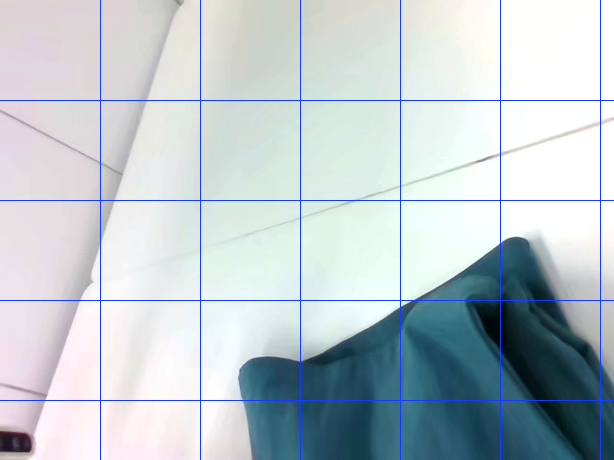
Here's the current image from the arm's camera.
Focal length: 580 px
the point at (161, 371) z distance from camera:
25.8 inches
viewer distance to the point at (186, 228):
29.6 inches
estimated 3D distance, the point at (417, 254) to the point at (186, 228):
15.3 inches
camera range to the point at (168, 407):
24.2 inches
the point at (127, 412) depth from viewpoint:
26.4 inches
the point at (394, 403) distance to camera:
15.8 inches
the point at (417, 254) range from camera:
17.8 inches
